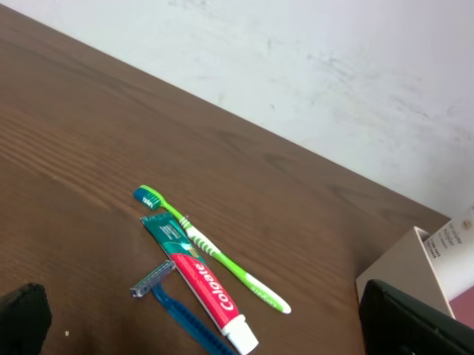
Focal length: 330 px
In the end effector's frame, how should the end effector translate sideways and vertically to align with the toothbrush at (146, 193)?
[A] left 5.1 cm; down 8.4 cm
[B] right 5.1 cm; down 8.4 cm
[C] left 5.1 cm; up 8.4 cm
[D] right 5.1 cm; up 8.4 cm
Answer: A
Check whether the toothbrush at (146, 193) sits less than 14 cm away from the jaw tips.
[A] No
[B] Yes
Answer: A
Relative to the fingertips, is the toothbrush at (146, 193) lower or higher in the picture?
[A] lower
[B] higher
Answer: B
